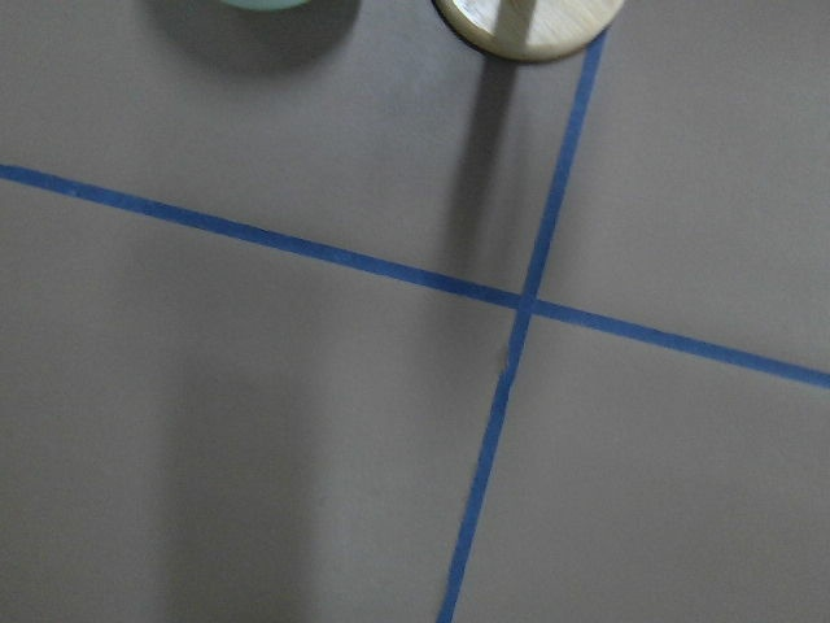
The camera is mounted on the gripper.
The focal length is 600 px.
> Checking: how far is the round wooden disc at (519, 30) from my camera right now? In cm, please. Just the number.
37.2
